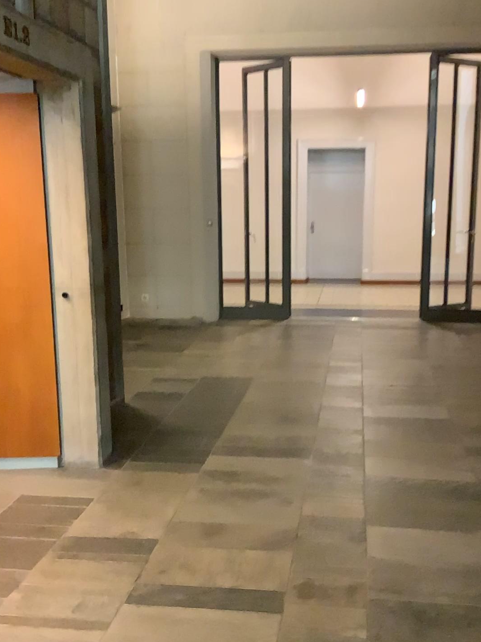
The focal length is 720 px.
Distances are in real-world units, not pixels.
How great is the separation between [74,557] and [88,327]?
1.34m

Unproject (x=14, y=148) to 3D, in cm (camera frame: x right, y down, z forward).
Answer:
(-117, -89, 379)

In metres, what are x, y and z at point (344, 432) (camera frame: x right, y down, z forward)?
(0.65, 0.70, 4.48)

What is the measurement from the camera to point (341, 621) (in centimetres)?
250

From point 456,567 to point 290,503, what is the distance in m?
0.91

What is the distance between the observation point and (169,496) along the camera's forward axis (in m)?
3.63

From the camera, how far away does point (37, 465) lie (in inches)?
159

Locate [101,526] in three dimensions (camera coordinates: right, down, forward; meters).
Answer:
(-0.63, 0.94, 3.29)

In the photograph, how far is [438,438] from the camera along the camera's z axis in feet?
14.1

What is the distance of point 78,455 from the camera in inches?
159

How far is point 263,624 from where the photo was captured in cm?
250

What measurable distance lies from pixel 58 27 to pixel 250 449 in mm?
2624

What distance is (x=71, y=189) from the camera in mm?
3803

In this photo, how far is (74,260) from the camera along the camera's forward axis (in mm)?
3863

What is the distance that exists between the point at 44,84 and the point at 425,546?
286 centimetres

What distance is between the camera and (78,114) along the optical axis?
3754 millimetres

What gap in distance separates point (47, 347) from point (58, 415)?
0.39m
